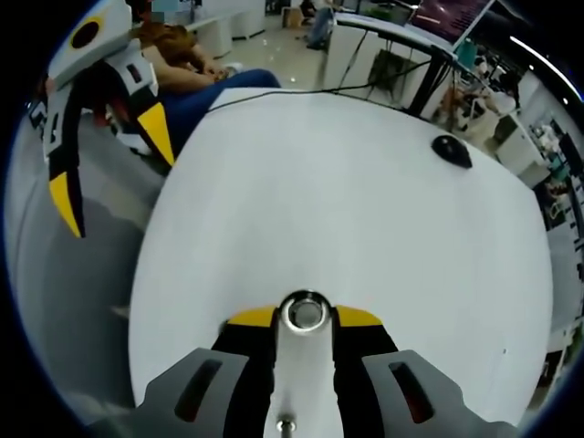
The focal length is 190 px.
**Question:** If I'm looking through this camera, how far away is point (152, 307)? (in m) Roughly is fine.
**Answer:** Roughly 0.16 metres.

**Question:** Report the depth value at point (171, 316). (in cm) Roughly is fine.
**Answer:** Roughly 16 centimetres.

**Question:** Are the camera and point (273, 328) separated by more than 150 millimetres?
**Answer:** Nope.

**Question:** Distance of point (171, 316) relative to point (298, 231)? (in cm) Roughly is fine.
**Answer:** Roughly 17 centimetres.

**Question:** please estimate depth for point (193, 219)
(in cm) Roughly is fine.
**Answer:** Roughly 20 centimetres.

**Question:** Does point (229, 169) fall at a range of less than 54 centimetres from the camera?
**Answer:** Yep.

